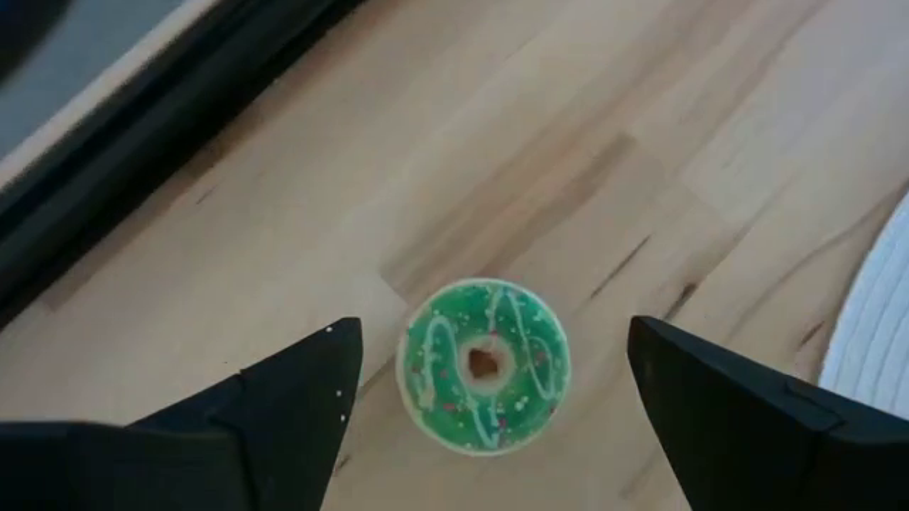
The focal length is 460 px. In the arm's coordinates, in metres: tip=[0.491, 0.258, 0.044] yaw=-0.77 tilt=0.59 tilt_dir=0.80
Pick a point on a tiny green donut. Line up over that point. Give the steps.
Tiny green donut: at (485, 359)
Going straight down, the gripper lands at: (494, 344)
Error right in the picture ≈ -0.003 m
Error up in the picture ≈ -0.004 m
Picture right, in the arm's axes = (cos(yaw), sin(yaw)) = (cos(-0.77), sin(-0.77)) = (0.718, -0.696)
Picture up, in the arm's axes = (-sin(yaw), cos(yaw)) = (0.696, 0.718)
Move = error right × picture right + error up × picture up = -0.003 × (0.718, -0.696) + (-0.004) × (0.696, 0.718) = (-0.005, -0.001) m
New position = tip + move = (0.491, 0.258) + (-0.005, -0.001) = (0.486, 0.257) m
Distance to move = √((-0.005)² + (-0.001)²) = 0.005 m
Lined up before moving (within 0.02 m)? 0.005 < 0.02, so yes
